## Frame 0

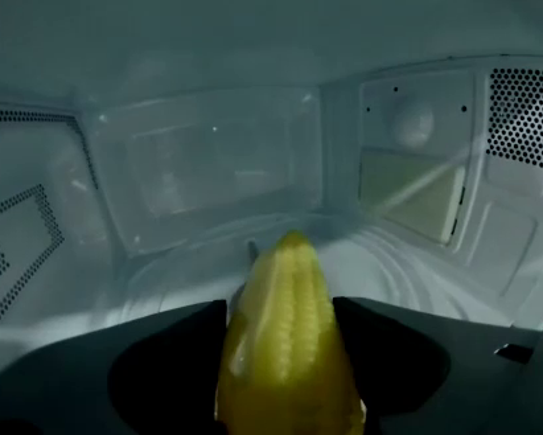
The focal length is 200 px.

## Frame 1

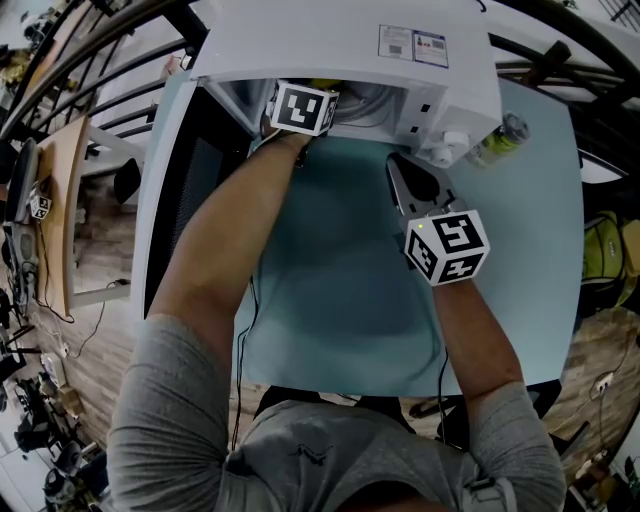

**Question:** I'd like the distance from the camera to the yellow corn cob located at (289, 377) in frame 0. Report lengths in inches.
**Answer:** 2.6 inches

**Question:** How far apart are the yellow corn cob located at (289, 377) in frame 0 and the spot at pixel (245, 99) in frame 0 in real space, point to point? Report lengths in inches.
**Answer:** 10.0 inches

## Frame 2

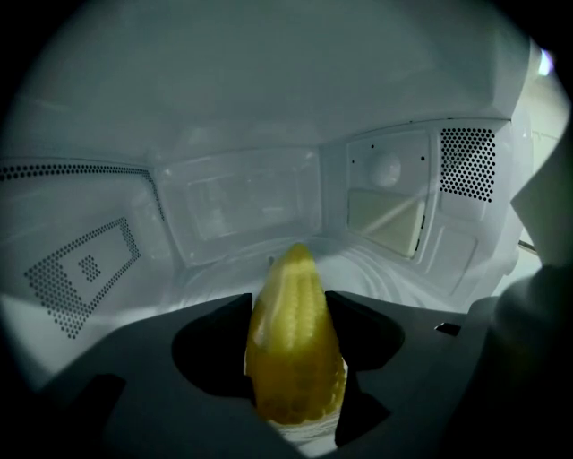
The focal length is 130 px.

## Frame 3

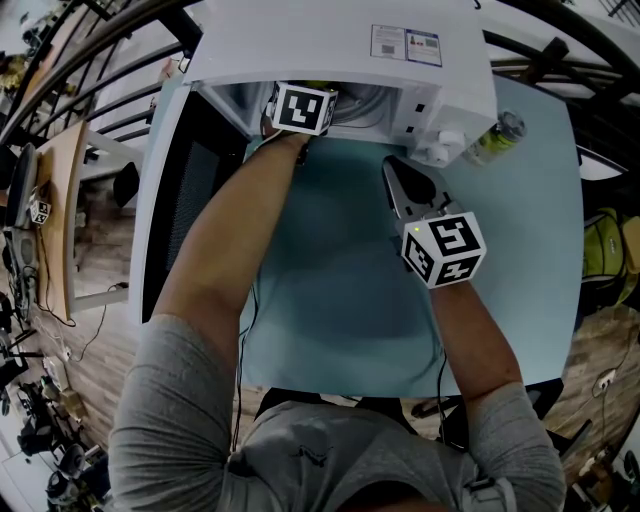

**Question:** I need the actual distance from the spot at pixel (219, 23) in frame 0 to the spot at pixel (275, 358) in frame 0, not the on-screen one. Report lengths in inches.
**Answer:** 7.7 inches

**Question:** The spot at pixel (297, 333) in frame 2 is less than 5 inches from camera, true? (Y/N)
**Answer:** Y

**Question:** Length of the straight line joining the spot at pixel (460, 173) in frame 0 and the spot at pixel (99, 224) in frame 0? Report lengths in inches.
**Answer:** 13.4 inches

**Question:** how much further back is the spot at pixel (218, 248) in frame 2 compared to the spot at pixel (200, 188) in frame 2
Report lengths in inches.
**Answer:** 1.4 inches

